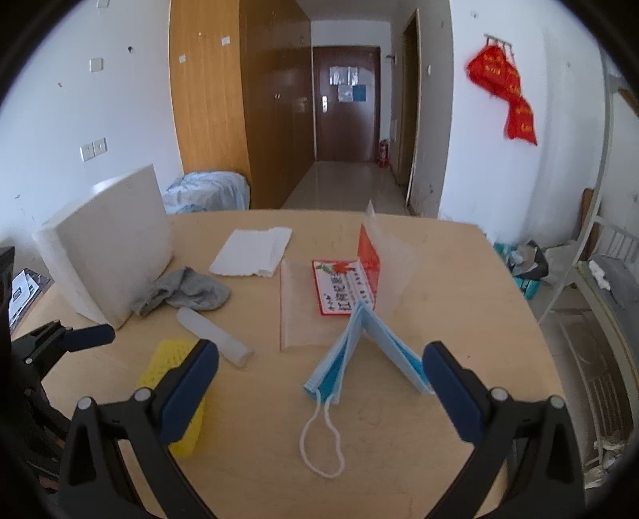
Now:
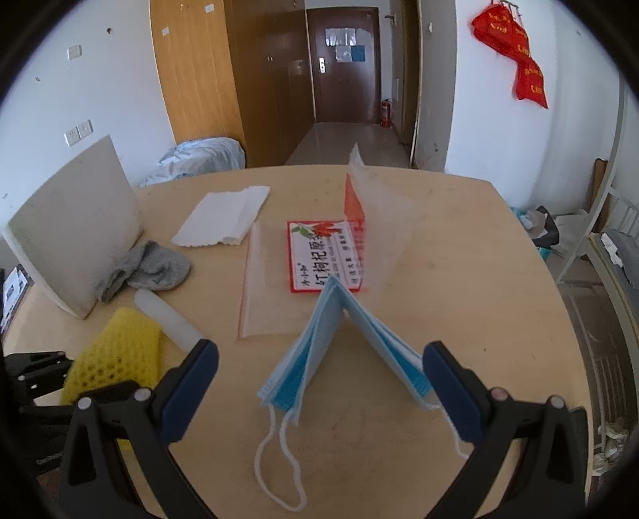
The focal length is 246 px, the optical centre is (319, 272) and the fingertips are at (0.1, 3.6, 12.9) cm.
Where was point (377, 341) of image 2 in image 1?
[393, 350]
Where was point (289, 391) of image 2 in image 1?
[330, 381]
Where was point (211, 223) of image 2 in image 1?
[245, 257]
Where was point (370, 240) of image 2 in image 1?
[383, 277]
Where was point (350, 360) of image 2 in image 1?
[368, 365]
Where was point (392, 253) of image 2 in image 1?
[401, 286]
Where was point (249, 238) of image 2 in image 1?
[280, 272]
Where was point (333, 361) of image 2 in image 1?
[354, 365]
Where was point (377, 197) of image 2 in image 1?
[390, 244]
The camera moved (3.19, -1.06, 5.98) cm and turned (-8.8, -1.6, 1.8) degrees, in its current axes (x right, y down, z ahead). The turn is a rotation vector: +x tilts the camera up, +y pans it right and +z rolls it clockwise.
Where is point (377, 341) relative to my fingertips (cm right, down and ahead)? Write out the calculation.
In image 1: (393, 350)
Lens distortion: too large to triangulate
Depth ≈ 13.3 cm
Right of the camera ≈ 3.3 cm
Down from the camera ≈ 3.9 cm
Offset = (right, down, depth) − fingertips = (3.3, 3.9, 13.3) − (0.1, 3.6, 12.9) = (3.2, 0.3, 0.4) cm
Between the fingers? maybe
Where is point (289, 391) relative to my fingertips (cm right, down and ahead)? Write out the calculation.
In image 1: (330, 381)
Lens distortion: small
Without the rotation = (330, 381) rotated by (8.8, 1.6, -1.8) degrees = (339, 338)
Shift in y = 338 − 391 = -53 px
Pixels from centre = 338 − 272 = 66 px
Depth = (focal length × move down − pixels from centre × move ahead) ÷ shift = (246 × (-1.06) − 66 × 5.98) ÷ (-53) = (-260.76 − 394.68) ÷ (-53) = -655.44 ÷ (-53) = 12.4 cm
Right of the camera ≈ -1.7 cm
Down from the camera ≈ 6.6 cm
Offset = (right, down, depth) − fingertips = (-1.7, 6.6, 12.4) − (0.1, 3.6, 12.9) = (-1.8, 3.0, -0.5) cm
Between the fingers? no
